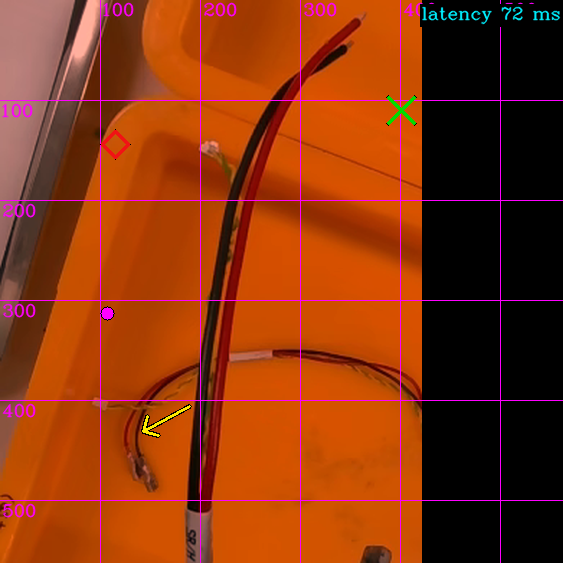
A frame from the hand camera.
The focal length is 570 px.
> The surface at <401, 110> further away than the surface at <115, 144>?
yes
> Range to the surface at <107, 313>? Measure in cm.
30.8 centimeters
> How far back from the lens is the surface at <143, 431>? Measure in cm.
32.1 centimeters
